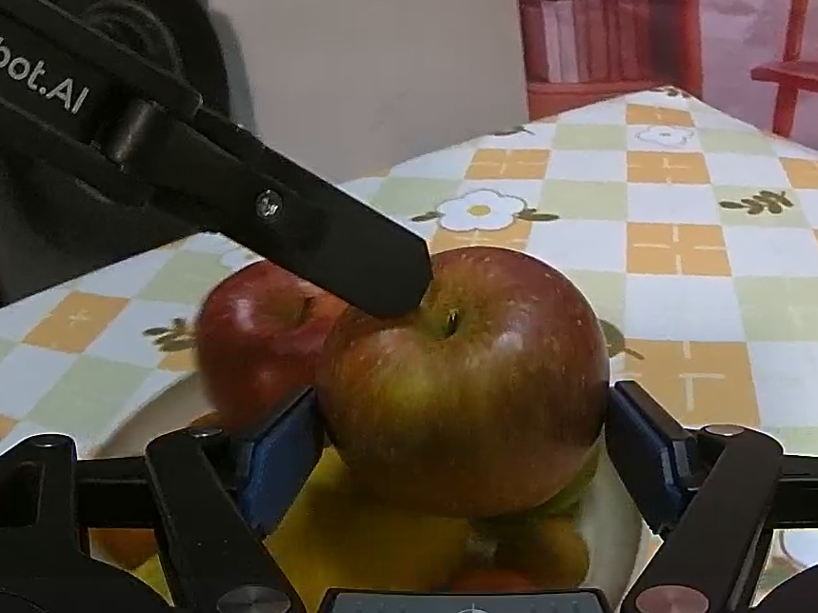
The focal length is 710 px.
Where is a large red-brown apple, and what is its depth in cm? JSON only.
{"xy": [468, 404], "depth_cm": 12.1}
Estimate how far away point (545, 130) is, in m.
0.552
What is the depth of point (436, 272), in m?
0.139
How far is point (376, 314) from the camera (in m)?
0.126
